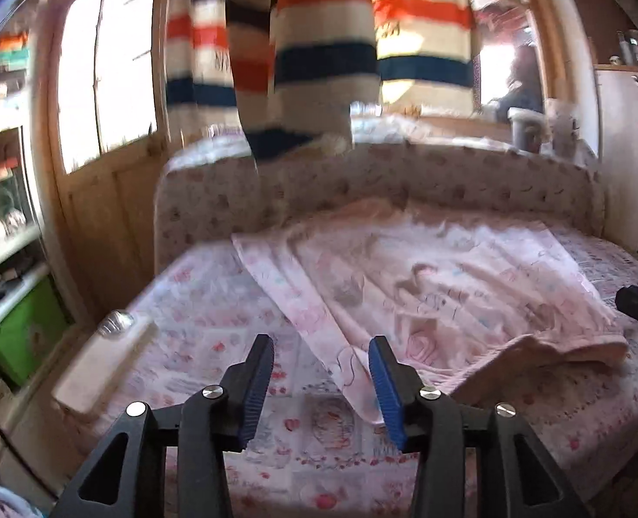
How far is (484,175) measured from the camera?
0.460 metres

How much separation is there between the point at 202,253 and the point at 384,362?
38.8 centimetres

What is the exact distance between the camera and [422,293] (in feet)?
0.750

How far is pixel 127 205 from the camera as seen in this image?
2.340ft

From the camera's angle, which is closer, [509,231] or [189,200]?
[509,231]

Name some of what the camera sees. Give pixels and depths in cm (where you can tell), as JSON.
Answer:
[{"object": "green box", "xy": [19, 326]}, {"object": "pale phone", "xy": [107, 365], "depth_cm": 17.6}, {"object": "patterned bed cover", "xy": [215, 313], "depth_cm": 26.2}]

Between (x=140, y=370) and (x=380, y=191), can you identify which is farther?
(x=380, y=191)

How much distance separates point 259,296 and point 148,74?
80.0 cm

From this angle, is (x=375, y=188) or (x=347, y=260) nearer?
(x=347, y=260)

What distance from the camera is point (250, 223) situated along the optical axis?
21.31 inches

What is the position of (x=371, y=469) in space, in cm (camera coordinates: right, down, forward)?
(3.0, 11.6, 11.2)

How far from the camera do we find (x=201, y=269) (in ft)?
1.184

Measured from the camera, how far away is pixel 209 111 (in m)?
0.422

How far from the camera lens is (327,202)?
514mm

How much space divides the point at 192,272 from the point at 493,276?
385mm

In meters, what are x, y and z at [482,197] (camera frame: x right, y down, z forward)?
(0.347, -0.134, 0.480)

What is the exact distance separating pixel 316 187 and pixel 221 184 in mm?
196

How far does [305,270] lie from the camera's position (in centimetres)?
29.5
